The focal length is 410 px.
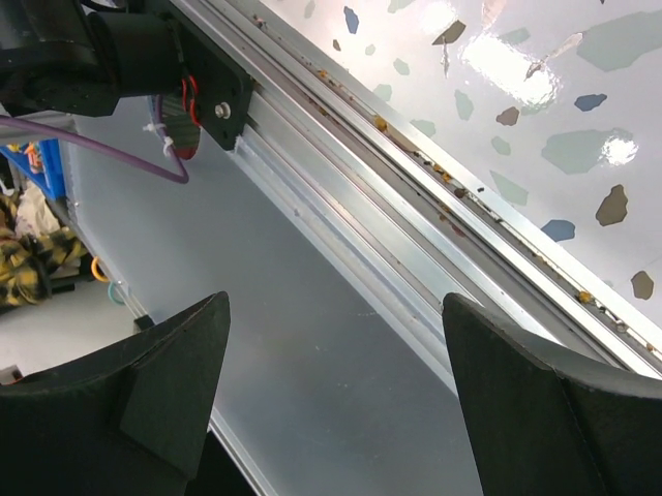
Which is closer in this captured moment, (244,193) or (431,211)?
(431,211)

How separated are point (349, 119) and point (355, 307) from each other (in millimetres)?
141

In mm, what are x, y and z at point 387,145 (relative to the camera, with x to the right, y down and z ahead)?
(32, -73, 271)

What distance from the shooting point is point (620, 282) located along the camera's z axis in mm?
190

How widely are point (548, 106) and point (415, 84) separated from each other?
72 millimetres

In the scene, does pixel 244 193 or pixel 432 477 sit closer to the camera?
pixel 432 477

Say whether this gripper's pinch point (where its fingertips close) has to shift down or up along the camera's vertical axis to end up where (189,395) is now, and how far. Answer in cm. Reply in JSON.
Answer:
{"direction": "down", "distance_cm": 2.0}

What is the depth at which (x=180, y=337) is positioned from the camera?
0.103m

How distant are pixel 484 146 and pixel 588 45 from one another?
60mm

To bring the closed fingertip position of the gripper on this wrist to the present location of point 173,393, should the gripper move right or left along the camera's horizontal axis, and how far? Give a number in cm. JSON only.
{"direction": "left", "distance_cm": 3.9}

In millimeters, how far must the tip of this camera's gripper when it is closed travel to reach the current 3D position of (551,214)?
124

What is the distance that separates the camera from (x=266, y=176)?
338 millimetres

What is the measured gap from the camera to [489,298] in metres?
0.240

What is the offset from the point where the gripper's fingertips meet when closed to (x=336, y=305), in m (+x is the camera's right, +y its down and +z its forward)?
(-0.001, 0.024, 0.188)

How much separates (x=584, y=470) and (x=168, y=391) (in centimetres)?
8.6

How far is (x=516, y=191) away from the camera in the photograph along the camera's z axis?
20.8 cm

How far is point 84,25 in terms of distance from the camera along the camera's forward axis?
276 millimetres

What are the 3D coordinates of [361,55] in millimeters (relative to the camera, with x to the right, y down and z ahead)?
(13, -119, 241)

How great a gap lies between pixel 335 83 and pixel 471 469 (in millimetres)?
293

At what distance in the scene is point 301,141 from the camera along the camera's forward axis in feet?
0.980

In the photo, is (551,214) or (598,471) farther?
(551,214)

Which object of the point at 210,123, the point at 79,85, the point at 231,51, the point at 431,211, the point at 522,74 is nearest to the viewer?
the point at 522,74

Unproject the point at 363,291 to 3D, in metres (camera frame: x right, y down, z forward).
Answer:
(0.018, 0.028, 0.308)

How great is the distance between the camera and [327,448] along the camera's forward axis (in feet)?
1.417

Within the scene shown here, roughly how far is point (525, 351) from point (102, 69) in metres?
0.327

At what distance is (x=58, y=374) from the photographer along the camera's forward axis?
3.00 inches

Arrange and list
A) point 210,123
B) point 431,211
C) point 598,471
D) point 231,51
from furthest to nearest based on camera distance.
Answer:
1. point 210,123
2. point 231,51
3. point 431,211
4. point 598,471
